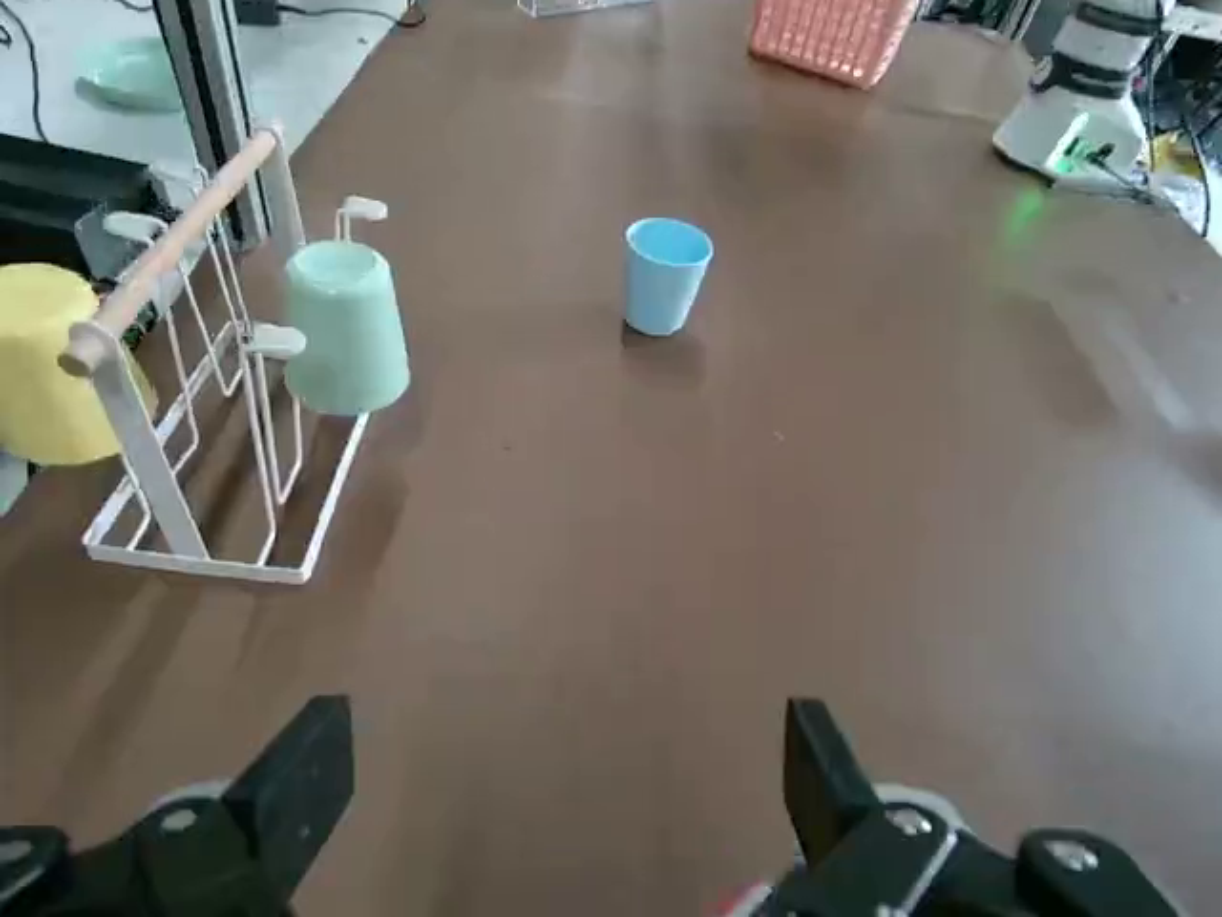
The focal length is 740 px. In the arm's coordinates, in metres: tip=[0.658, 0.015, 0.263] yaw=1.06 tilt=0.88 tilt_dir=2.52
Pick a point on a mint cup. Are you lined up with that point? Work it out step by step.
Mint cup: at (348, 325)
Going straight down, the gripper lands: below the picture
Gap right in the picture ≈ -0.130 m
Gap up in the picture ≈ 0.269 m
Picture right, in the arm's axes = (cos(yaw), sin(yaw)) = (cos(1.06), sin(1.06)) = (0.489, 0.872)
Picture up, in the arm's axes = (-sin(yaw), cos(yaw)) = (-0.872, 0.489)
Move = gap right × picture right + gap up × picture up = -0.130 × (0.489, 0.872) + 0.269 × (-0.872, 0.489) = (-0.298, 0.018) m
Target = tip + move = (0.658, 0.015) + (-0.298, 0.018) = (0.360, 0.033) m
Length of the move = √((-0.298)² + 0.018²) = 0.299 m
Lined up (within 0.02 m)? 0.299 ≥ 0.02, so no
